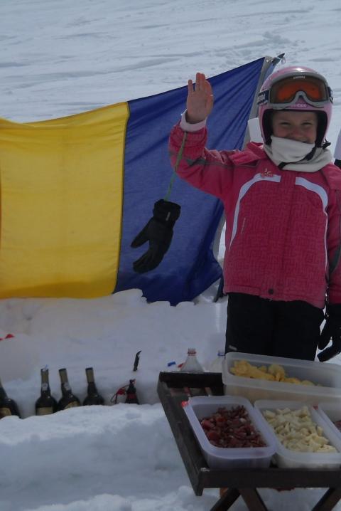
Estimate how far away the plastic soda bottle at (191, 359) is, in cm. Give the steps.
Edges: (192, 348), (192, 373)
True size: about 13.8 cm
Size in the image = 373 - 348 = 25 px
Focal length: about 640 px
Distance = focal length * true size / size in the image = 640 * 13.8 / 25 = 353.3 cm
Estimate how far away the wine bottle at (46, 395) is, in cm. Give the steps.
Edges: (46, 367), (46, 414)
True size: about 27.9 cm
Size in the image = 414 - 367 = 47 px
Distance = focal length * true size / size in the image = 640 * 27.9 / 47 = 379.9 cm
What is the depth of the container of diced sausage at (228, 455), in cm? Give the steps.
Edges: (182, 404), (268, 465)
True size: about 32.4 cm
Size in the image = sqrt((268 - 182)^2 + (465 - 404)^2) = 105 px
Distance = focal length * true size / size in the image = 640 * 32.4 / 105 = 197.5 cm
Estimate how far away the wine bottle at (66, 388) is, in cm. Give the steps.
Edges: (61, 368), (70, 408)
True size: about 24.1 cm
Size in the image = sqrt((70 - 61)^2 + (408 - 368)^2) = 41 px
Distance = focal length * true size / size in the image = 640 * 24.1 / 41 = 376.2 cm
